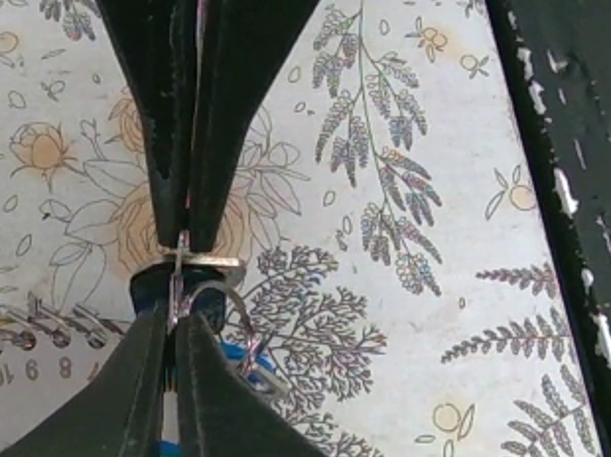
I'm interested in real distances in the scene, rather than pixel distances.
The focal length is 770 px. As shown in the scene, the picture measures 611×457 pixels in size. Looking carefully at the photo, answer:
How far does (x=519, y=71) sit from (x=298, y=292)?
0.352ft

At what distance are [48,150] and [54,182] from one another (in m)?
0.012

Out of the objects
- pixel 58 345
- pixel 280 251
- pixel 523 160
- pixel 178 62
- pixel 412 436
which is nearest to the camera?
pixel 178 62

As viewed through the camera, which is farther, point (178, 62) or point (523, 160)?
point (523, 160)

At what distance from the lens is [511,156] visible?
0.814ft

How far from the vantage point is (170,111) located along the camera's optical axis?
123mm

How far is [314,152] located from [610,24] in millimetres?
112

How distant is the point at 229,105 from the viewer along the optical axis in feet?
0.403

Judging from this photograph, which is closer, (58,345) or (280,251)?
(58,345)

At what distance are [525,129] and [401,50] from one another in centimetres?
4.8

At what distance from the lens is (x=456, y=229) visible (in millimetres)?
235

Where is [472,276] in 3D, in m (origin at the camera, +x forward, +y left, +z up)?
(0.229, -0.047, -0.014)

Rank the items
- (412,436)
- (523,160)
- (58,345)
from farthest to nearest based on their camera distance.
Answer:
(523,160) > (412,436) > (58,345)

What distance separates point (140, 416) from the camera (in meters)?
0.091

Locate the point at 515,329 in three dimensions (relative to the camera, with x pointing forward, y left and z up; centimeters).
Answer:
(22.2, -5.7, -2.8)

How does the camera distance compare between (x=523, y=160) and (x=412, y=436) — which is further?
(x=523, y=160)

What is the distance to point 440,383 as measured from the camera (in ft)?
0.701

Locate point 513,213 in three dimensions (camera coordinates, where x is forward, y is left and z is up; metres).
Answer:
(0.239, -0.061, 0.004)

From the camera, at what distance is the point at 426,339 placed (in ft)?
0.718

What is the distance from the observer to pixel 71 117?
0.242 meters

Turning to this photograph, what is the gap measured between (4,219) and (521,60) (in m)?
0.174

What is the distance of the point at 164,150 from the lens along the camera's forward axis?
13.1 centimetres
